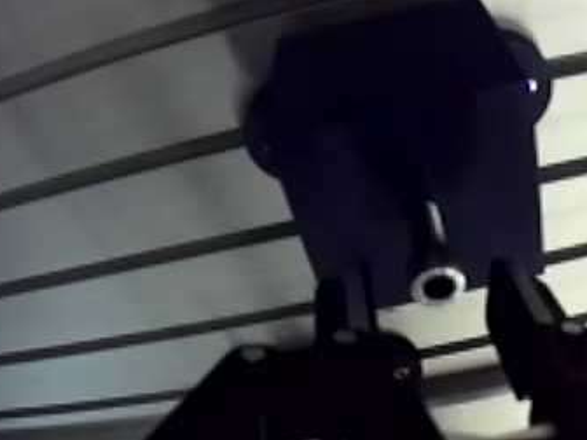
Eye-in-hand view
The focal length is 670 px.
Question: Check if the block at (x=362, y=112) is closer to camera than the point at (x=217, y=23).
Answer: yes

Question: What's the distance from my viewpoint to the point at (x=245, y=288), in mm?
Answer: It's 315 millimetres away.

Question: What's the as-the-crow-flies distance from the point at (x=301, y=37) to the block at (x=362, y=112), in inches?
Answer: Straight line: 2.5 inches.

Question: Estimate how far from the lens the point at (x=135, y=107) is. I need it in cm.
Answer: Depth: 25.4 centimetres.

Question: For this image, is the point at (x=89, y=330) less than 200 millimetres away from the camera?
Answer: no

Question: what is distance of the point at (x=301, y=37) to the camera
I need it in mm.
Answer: It's 229 millimetres away.

